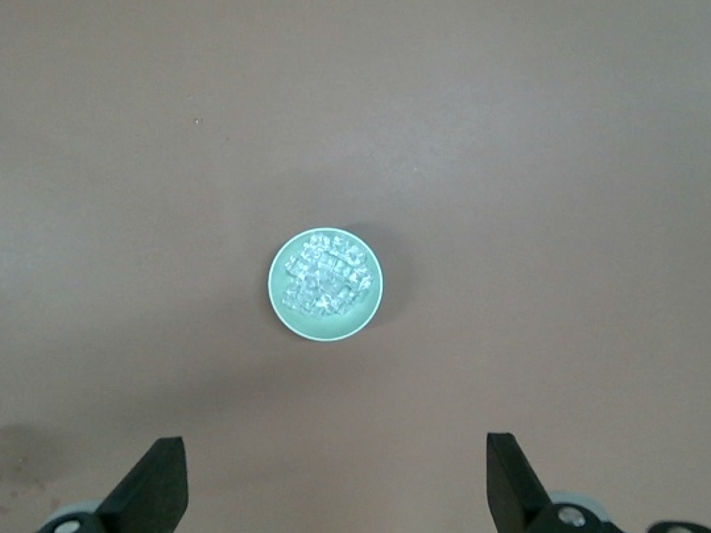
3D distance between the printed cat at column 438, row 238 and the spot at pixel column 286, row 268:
not in frame
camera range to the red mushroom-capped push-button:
no red mushroom-capped push-button in view
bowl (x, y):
column 326, row 286
